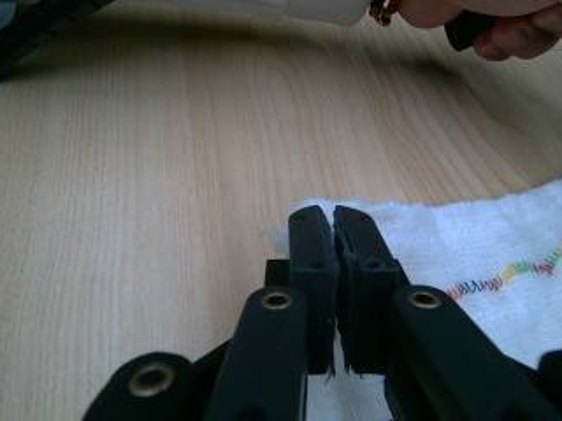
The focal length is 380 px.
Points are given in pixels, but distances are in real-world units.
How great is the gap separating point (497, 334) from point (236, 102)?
150 mm

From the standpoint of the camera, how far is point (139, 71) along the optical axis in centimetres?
19.4

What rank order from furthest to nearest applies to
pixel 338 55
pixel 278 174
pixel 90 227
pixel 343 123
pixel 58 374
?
1. pixel 338 55
2. pixel 343 123
3. pixel 278 174
4. pixel 90 227
5. pixel 58 374

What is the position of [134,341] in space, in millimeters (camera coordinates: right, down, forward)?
(-48, 43, 126)

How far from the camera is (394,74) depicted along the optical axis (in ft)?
0.716

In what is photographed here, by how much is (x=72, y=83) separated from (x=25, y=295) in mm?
105

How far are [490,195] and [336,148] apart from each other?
78 mm

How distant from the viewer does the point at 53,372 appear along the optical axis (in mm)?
119

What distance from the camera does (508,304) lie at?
0.444ft

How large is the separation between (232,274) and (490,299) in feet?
0.314

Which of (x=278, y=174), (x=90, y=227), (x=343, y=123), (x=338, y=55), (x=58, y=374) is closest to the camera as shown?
(x=58, y=374)

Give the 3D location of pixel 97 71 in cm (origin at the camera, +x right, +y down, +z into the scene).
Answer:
(-9.0, -6.9, 19.0)

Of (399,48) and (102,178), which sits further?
(399,48)

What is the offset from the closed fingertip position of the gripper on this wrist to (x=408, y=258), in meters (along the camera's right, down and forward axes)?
(0.037, 0.011, 0.038)

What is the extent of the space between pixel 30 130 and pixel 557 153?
0.852 ft

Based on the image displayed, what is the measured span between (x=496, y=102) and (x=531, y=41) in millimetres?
48

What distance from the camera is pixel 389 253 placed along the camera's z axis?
81mm

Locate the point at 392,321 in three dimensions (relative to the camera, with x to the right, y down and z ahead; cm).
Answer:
(2.1, 2.1, 7.1)

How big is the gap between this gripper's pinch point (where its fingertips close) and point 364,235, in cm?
2.4

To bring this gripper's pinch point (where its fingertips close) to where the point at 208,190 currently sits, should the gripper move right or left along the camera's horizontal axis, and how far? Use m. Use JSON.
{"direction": "left", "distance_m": 0.044}

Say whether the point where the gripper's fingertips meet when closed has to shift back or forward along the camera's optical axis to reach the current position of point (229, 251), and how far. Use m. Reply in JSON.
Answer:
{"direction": "forward", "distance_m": 0.035}

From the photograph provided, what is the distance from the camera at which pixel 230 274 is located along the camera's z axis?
14.3 centimetres

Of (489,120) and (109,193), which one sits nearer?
(109,193)

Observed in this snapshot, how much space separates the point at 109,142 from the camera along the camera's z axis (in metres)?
0.168

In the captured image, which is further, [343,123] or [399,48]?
[399,48]

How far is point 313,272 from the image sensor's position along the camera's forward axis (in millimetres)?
76

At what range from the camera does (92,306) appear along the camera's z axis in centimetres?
13.1
